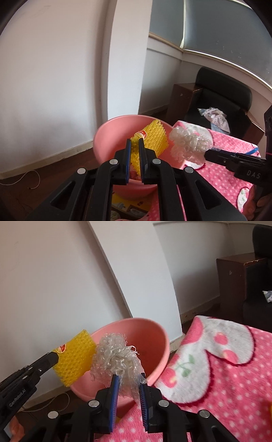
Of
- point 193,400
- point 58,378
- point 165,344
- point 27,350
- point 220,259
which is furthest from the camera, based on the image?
point 58,378

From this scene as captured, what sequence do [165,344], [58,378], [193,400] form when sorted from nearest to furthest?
[193,400], [165,344], [58,378]

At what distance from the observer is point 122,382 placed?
0.116 meters

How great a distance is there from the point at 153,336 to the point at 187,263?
88.2 centimetres

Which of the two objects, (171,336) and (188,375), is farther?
(171,336)

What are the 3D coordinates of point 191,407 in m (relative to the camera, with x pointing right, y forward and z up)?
(0.080, 0.157, -0.104)

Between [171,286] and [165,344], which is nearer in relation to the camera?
[165,344]

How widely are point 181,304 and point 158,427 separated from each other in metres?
1.099

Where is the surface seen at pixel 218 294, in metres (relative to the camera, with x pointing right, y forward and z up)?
(0.840, 1.154, 0.388)

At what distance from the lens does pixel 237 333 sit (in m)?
0.217

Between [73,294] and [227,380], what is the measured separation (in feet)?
2.429

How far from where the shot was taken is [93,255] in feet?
1.957

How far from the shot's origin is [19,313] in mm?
578

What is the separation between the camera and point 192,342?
247mm

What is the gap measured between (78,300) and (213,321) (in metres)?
0.657

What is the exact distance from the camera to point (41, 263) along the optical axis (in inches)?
20.24

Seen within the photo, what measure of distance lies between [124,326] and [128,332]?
0.064ft

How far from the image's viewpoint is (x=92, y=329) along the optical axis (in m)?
0.790

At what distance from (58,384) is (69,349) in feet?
3.059

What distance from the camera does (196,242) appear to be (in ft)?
2.738

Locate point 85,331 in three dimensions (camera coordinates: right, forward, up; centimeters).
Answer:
(-7.5, 19.2, 0.2)

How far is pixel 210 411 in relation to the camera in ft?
0.459

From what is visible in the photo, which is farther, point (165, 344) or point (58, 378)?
point (58, 378)
